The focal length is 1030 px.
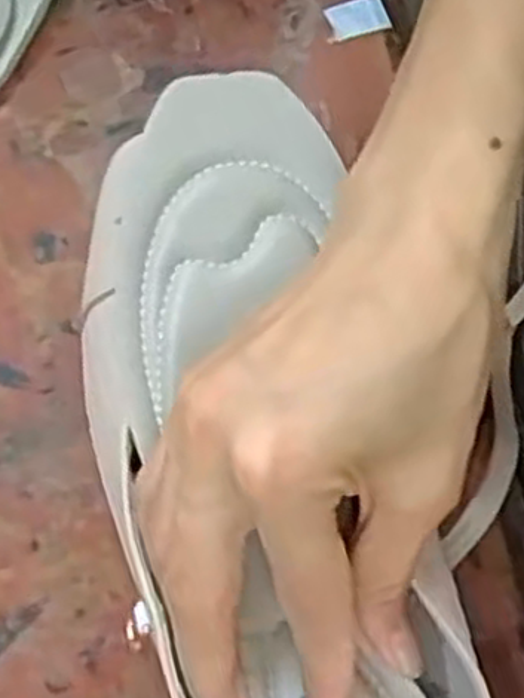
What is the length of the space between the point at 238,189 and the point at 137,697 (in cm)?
16.0

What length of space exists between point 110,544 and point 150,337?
0.071 meters

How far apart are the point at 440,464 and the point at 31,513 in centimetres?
14.1

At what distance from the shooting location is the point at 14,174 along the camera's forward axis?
372 mm

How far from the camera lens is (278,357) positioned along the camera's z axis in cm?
25.7

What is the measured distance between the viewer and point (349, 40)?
400 millimetres

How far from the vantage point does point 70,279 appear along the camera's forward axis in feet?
1.189

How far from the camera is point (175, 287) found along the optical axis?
312 mm

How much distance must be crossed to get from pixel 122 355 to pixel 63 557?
6.9 centimetres

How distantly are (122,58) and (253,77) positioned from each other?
8.3 cm

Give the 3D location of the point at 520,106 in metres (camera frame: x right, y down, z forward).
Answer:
(0.069, -0.065, 0.280)

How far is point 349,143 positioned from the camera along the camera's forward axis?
38.5cm

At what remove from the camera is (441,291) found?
0.260 m

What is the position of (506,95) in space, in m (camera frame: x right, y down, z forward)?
(0.065, -0.068, 0.280)

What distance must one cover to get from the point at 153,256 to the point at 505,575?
0.152 metres

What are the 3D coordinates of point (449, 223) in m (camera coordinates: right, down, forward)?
(0.048, -0.032, 0.268)

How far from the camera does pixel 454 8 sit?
0.980ft

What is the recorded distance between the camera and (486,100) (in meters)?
0.281
